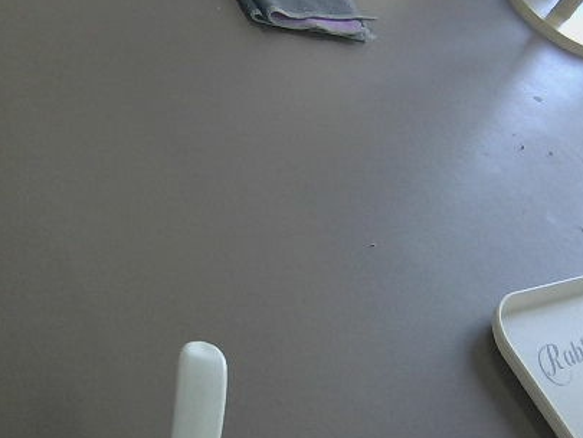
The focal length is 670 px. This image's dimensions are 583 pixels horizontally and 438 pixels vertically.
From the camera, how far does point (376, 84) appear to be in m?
0.56

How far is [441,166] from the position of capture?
519 mm

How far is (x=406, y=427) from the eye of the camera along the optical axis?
1.094ft

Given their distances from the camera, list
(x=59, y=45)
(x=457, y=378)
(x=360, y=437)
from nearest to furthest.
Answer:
(x=360, y=437) < (x=457, y=378) < (x=59, y=45)

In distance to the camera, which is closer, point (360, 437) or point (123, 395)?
point (123, 395)

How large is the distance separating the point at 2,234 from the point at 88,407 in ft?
0.32

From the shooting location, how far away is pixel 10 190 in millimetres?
335

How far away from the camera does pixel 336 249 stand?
40.4cm

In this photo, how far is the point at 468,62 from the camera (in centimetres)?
67.2

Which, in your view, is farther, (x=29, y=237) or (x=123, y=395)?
(x=29, y=237)

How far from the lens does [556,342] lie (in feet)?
1.40

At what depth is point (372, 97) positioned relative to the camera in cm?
54.8

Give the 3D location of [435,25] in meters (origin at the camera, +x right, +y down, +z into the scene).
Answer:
(0.148, -0.198, 0.702)

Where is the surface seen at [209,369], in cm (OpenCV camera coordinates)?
(-2.9, 5.3, 23.2)

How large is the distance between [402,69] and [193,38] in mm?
198

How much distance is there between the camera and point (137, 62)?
45.1cm

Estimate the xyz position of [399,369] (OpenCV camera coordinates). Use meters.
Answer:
(0.059, 0.082, 0.358)

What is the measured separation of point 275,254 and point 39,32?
208mm

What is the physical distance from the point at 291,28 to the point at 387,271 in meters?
0.25

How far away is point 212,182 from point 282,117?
0.329 ft

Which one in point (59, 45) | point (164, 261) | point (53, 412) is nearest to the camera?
point (53, 412)

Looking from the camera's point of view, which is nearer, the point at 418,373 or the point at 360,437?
the point at 360,437

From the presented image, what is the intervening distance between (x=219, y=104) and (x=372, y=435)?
9.58 inches
